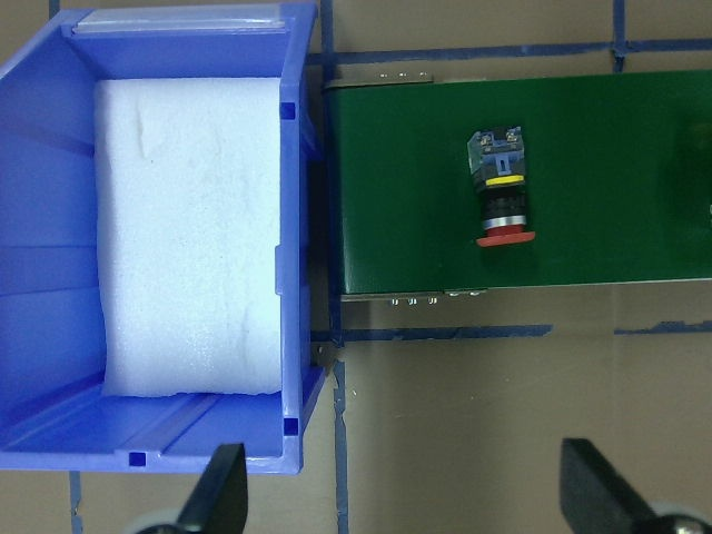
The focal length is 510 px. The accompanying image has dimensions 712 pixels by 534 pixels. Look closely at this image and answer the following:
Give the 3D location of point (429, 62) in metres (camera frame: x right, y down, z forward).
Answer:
(0.057, -0.168, 0.426)

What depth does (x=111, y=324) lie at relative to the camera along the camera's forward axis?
1.381 ft

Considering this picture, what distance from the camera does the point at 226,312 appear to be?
419 millimetres

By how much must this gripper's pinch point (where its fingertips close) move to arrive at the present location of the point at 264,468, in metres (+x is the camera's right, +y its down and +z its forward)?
(-0.071, 0.065, 0.152)

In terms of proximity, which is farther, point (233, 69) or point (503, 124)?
point (233, 69)

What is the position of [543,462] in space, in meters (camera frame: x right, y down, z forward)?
(0.157, 0.169, 0.441)

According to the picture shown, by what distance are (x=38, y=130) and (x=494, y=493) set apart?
0.46m

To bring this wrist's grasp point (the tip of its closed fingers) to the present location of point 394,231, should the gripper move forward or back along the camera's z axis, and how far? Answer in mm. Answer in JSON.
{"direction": "forward", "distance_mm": 206}

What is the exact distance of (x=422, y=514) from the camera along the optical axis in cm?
44.7

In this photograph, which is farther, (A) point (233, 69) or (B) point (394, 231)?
(A) point (233, 69)

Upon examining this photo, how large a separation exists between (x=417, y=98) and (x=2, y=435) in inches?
13.84

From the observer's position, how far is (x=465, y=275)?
1.196ft

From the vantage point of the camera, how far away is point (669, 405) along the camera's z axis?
1.430 feet

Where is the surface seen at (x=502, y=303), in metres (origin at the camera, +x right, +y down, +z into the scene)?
(0.119, 0.031, 0.434)

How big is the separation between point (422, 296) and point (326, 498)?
0.697ft

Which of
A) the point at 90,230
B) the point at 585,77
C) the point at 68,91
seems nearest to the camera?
the point at 585,77

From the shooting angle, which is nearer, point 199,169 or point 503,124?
point 503,124

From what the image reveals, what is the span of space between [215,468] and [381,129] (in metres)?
0.28

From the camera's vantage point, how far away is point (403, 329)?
1.439 ft

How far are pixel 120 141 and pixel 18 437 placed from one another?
0.756 feet

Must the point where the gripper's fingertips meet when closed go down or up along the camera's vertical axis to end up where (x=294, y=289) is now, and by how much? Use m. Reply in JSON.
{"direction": "up", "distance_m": 0.044}

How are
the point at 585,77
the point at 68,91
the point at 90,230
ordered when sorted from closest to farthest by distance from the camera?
the point at 585,77
the point at 68,91
the point at 90,230

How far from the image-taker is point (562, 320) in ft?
1.42

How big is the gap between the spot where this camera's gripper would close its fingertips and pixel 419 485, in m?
0.32

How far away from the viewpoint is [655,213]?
1.170 ft

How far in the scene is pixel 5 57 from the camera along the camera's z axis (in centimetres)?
44.2

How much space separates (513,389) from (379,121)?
24.9cm
